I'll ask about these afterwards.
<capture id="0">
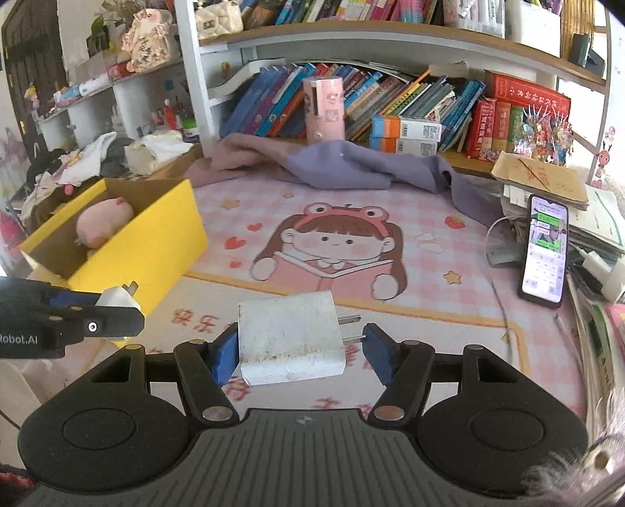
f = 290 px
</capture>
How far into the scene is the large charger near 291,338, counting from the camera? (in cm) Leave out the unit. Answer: 12.2
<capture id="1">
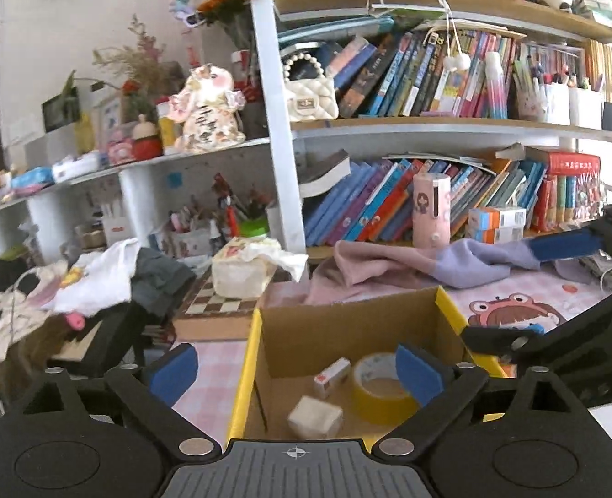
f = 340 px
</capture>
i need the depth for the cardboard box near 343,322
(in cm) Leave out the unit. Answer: 41.3
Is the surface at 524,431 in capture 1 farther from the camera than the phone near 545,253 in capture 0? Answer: no
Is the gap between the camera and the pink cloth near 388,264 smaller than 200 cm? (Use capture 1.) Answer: yes
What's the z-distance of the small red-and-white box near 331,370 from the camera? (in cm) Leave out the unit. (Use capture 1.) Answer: 40.6
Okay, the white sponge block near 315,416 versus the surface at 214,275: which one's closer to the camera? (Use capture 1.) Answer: white sponge block near 315,416
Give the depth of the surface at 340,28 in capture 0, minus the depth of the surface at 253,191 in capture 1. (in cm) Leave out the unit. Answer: -45.4
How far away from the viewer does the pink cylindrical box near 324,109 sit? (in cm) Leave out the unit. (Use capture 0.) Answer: 52.8
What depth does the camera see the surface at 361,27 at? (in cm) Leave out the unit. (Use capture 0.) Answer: 42.4
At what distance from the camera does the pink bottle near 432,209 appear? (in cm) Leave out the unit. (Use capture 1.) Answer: 66.0
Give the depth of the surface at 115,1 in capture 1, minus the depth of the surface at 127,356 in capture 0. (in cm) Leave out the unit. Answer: 66.6
